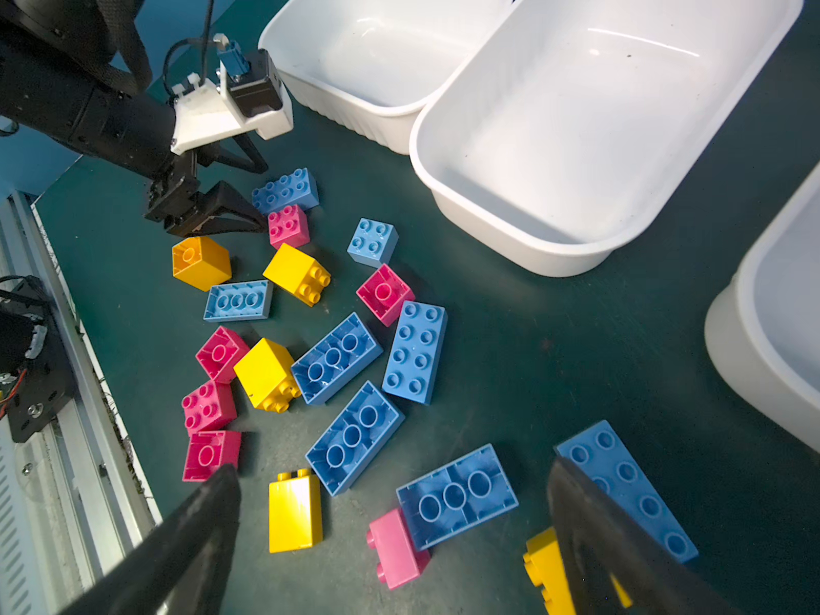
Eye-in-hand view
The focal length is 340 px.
For the pink lego @ (385, 291) to reach the location of the yellow brick @ (296, 272), what distances along the camera's left/right, up/down and forward/back are needed?
(1) 0.074 m left, 0.014 m up, 0.015 m forward
(2) 0.074 m right, 0.014 m up, 0.015 m forward
Answer: 1
Is it at most 0.1 m in a straight line from the gripper's fingertips to the small blue brick @ (368, 421)?
(1) Yes
(2) No
Answer: 2
